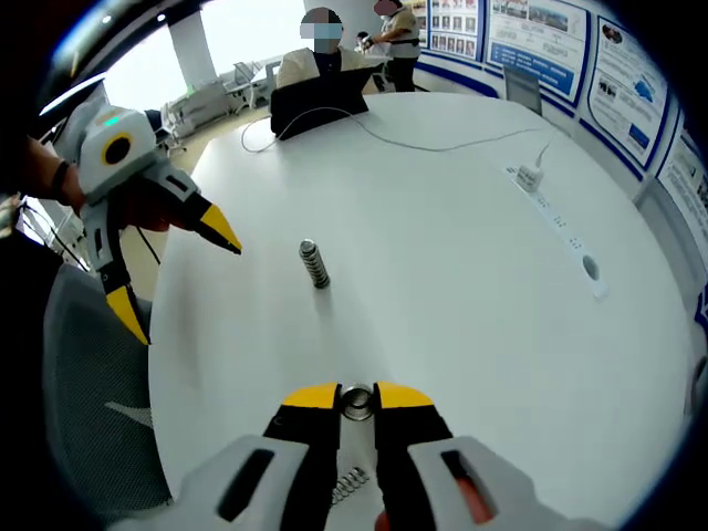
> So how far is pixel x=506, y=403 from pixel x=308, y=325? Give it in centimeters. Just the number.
19.2
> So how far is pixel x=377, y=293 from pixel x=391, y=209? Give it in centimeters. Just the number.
11.2
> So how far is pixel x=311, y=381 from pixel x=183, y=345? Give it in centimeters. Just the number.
15.5
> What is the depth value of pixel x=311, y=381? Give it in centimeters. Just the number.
17.5
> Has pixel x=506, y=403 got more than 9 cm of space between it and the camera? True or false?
true
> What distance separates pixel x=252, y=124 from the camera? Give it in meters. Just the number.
0.503
